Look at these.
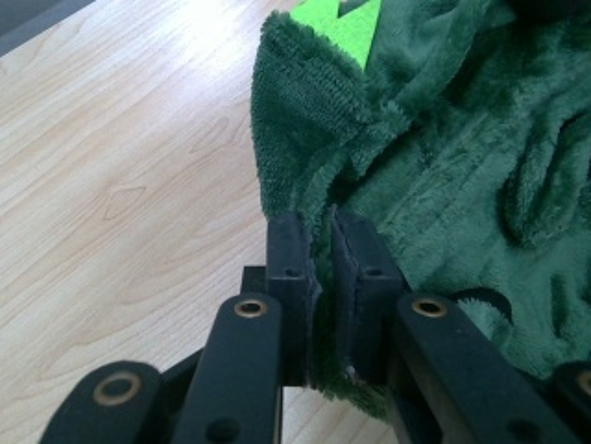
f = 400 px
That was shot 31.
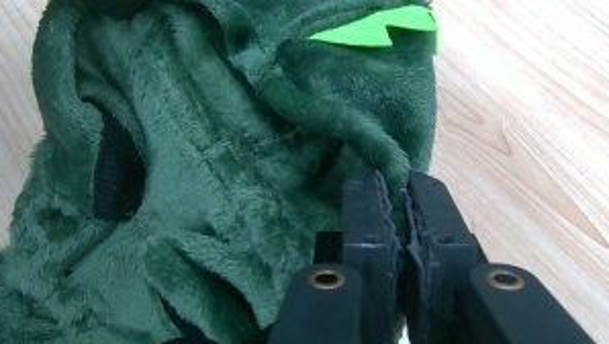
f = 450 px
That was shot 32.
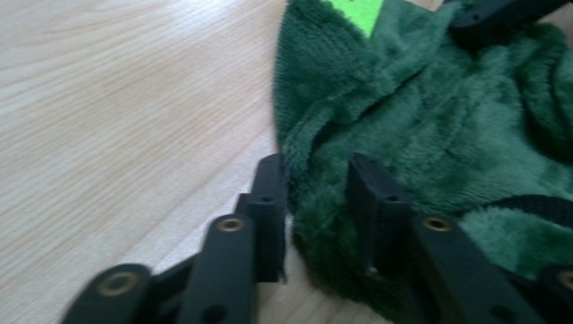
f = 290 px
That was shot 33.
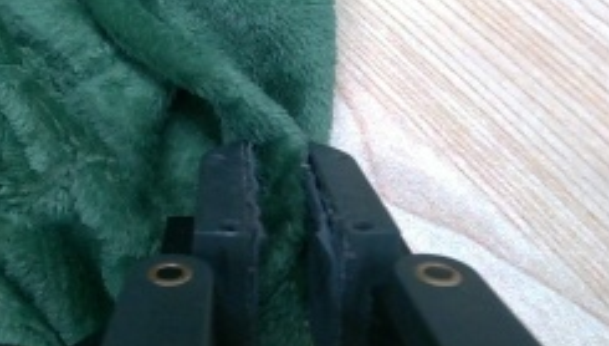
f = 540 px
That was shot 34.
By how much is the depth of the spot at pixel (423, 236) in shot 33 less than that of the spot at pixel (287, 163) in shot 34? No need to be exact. 30 millimeters
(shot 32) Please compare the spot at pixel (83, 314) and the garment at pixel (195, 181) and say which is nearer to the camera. the garment at pixel (195, 181)
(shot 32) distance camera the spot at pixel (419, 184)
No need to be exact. 93 millimeters
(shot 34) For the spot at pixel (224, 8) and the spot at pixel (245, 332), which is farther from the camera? the spot at pixel (224, 8)
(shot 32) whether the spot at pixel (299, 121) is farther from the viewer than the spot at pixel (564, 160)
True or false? false
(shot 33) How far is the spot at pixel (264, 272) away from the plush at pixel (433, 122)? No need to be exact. 81 millimeters
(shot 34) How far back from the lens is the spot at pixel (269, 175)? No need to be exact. 92 millimeters
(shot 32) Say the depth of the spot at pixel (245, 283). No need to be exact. 110 millimeters
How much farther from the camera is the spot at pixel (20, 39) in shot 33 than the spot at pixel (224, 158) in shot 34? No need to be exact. 40 millimeters
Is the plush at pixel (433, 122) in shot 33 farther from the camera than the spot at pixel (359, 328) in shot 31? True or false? true
